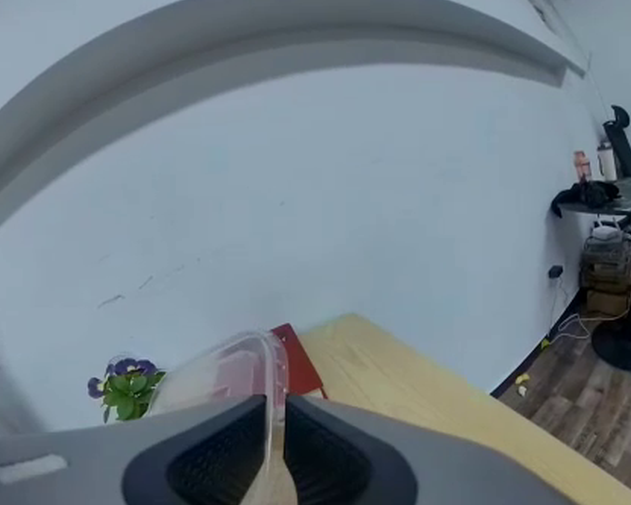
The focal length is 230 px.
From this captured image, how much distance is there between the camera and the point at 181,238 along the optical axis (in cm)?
42.7

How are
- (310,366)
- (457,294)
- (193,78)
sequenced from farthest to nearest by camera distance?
(457,294), (193,78), (310,366)

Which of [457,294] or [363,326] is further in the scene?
[457,294]

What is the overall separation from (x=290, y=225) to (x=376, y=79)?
0.48 m

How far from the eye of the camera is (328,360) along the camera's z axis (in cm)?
36.5

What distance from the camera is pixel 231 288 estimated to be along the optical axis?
0.46 m

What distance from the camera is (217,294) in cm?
44.7

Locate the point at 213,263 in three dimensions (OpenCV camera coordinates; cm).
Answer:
(-21.3, 1.9, 44.6)

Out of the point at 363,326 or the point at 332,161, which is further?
the point at 332,161

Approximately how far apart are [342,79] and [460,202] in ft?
1.53

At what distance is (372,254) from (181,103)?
22.28 inches

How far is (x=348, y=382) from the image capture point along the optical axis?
297 millimetres

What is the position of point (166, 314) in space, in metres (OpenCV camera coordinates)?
(-0.320, 0.130, 0.413)

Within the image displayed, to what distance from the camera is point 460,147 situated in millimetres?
648

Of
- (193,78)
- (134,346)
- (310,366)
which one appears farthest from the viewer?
(193,78)

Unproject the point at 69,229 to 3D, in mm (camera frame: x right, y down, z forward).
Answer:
(-553, -73, 345)

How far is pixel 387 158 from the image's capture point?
1.859 ft

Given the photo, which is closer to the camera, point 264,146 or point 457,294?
point 264,146

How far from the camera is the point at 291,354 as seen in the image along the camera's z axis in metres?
0.35

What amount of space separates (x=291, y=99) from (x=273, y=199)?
253mm

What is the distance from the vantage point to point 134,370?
227 mm

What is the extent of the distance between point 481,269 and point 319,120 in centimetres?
64.5

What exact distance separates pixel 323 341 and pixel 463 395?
0.27 meters
